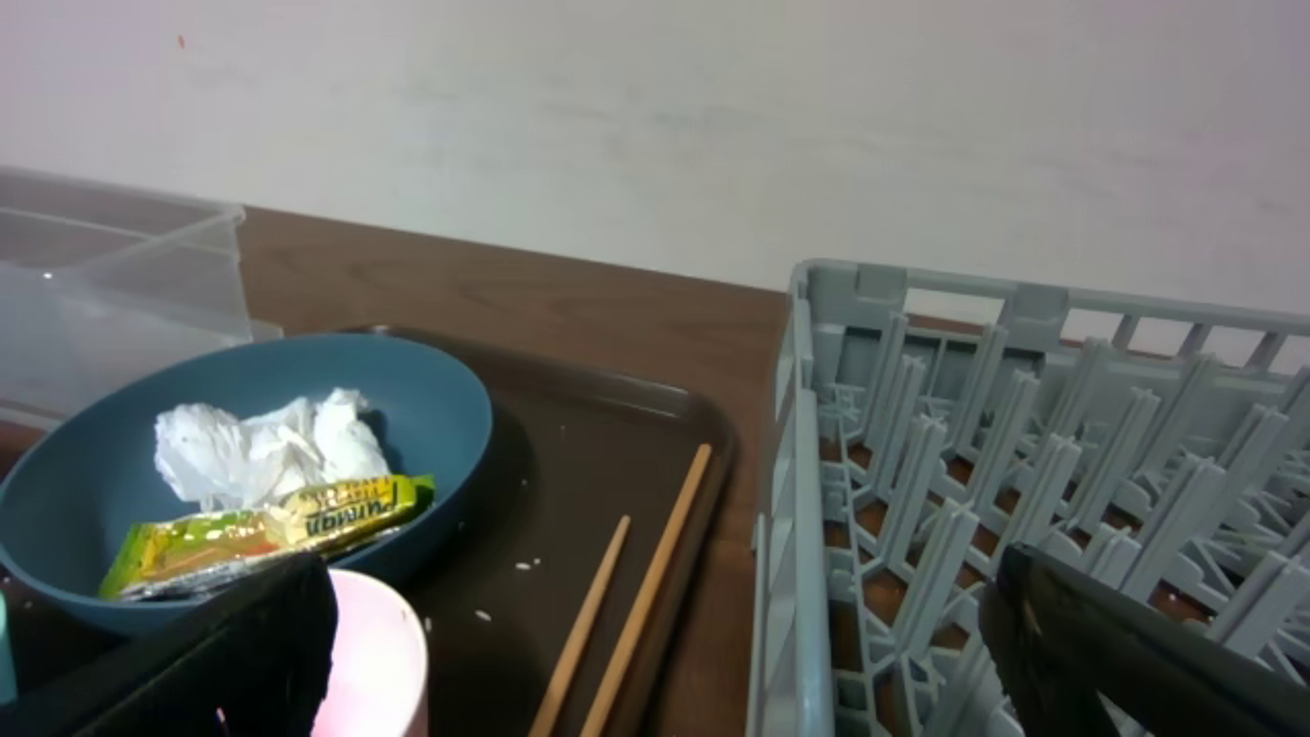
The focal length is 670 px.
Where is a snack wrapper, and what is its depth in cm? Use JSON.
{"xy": [185, 555], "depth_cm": 27.8}
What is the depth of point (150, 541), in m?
0.284
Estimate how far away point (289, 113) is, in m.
0.683
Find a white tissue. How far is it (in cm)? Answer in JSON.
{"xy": [234, 461], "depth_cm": 33.2}
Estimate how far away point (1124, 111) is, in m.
0.476
